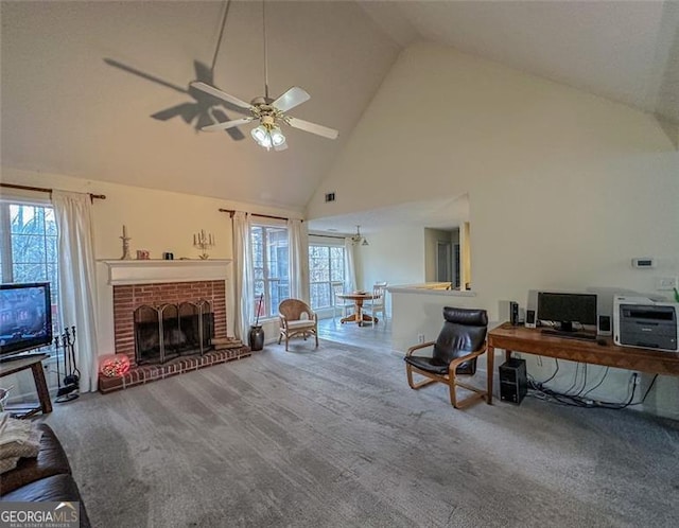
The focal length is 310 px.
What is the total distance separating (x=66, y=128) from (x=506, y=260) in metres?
5.10

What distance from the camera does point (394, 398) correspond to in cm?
327

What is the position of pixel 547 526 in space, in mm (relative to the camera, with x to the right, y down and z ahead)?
(1140, 1436, 1670)

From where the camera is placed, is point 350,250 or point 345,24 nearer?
point 345,24

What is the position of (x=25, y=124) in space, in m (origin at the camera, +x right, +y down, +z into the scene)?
(-3.12, -1.39, 3.04)

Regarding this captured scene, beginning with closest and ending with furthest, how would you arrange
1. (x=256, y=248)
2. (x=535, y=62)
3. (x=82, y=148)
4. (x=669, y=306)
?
(x=669, y=306) → (x=535, y=62) → (x=82, y=148) → (x=256, y=248)

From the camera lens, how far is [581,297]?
2.99m

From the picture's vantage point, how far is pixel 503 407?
3010mm

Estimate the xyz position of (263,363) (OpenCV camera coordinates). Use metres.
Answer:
(-1.13, 1.48, 4.55)

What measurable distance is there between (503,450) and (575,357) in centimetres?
104

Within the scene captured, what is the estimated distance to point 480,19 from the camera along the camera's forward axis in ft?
8.79

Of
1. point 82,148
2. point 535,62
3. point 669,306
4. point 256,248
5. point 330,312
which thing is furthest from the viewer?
point 330,312

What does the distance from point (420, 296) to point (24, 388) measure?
4922 mm

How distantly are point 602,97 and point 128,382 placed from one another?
6.00 meters

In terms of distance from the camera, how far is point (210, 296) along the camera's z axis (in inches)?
192

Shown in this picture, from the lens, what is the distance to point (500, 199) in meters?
3.68

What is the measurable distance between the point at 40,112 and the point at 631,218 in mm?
5836

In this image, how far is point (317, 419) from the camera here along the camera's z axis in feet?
9.41

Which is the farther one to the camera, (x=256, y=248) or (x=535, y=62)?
(x=256, y=248)

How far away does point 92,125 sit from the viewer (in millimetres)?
3316

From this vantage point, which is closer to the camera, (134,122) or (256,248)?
(134,122)

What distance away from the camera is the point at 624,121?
9.51 ft

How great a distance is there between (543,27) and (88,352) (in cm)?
548
